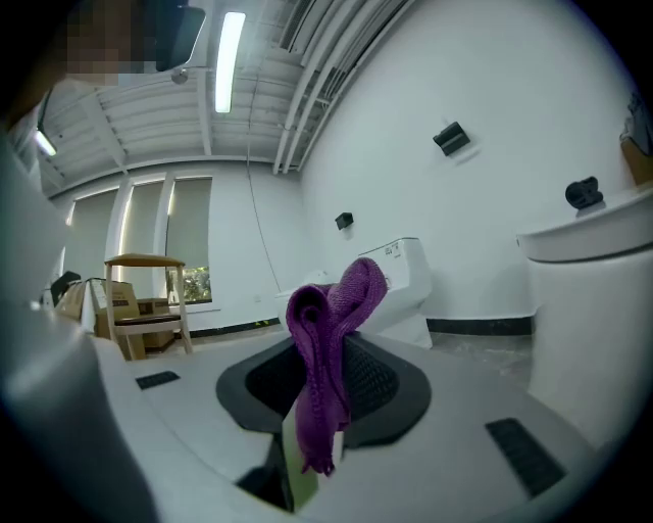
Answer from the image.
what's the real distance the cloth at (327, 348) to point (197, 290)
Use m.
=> 2.38 metres
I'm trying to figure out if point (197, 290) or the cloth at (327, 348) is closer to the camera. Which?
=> the cloth at (327, 348)
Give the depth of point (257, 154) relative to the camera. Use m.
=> 2.17 metres
